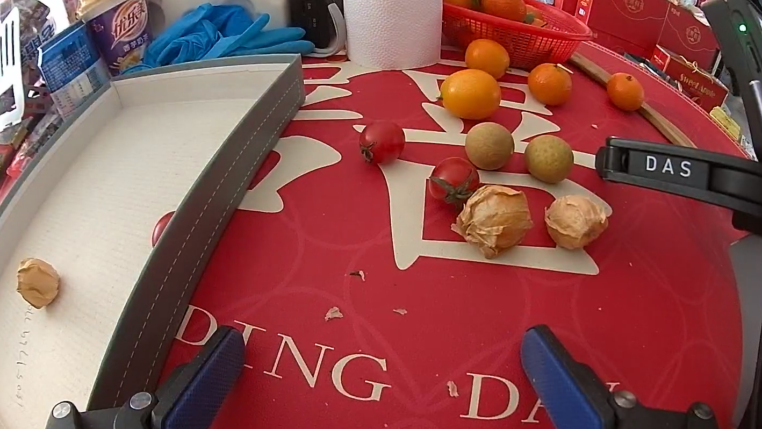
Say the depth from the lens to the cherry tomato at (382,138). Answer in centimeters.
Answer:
15.8 centimeters
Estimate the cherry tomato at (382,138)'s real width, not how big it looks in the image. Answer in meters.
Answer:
0.022 meters
